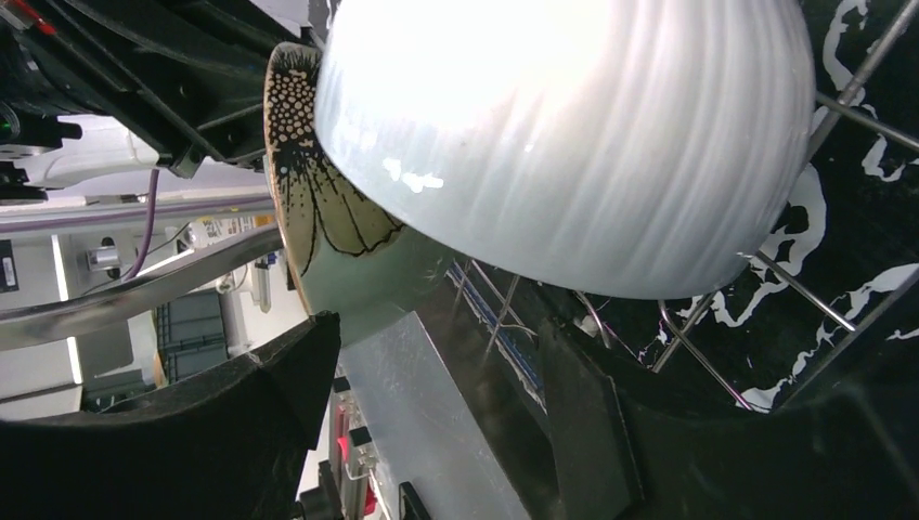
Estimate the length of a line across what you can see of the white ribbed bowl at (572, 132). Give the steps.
Actual size: about 9.4 cm
Edges: (325, 149), (804, 149)
Size in the image = 804 - 325 = 479 px
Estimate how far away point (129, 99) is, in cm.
20.6
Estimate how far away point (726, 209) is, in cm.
8.2
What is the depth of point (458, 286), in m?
0.38
